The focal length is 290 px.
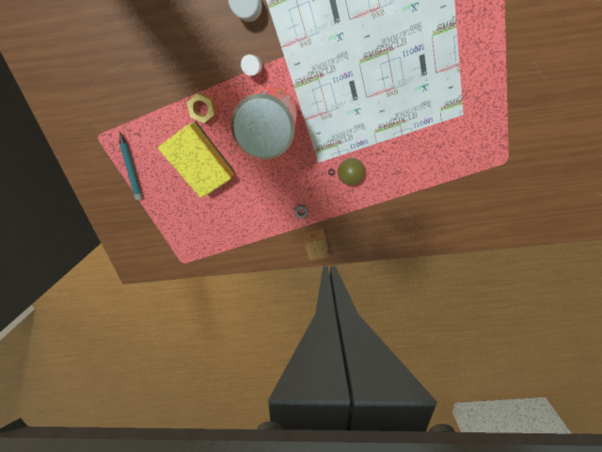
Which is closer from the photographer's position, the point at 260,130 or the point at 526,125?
the point at 260,130

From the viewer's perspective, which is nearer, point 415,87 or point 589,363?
point 415,87

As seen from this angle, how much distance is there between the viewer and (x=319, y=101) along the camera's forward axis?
0.40 metres

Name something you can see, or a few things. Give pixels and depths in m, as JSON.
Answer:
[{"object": "sponge", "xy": [197, 159], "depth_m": 0.409}, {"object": "cylinder", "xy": [245, 8], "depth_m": 0.330}, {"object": "ball", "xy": [351, 171], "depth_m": 0.409}, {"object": "cap", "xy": [251, 65], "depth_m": 0.356}, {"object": "nut", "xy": [301, 214], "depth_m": 0.480}, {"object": "can", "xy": [264, 122], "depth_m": 0.299}]

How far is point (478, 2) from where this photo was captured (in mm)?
349

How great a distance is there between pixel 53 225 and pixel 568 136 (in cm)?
93.7

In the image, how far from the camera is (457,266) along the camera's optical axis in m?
1.56

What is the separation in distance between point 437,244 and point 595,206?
249 millimetres

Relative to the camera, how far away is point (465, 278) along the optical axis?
159.9 centimetres

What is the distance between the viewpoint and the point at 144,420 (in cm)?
228.6

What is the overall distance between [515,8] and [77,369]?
271.0cm

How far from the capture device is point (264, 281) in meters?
1.62

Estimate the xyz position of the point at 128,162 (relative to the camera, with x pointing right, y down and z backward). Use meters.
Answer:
(-0.254, -0.094, -0.434)

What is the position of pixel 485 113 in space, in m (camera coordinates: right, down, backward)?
(0.256, -0.155, -0.408)

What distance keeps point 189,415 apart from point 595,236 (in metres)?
2.63

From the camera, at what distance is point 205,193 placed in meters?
0.43

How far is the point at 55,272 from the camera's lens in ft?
2.02
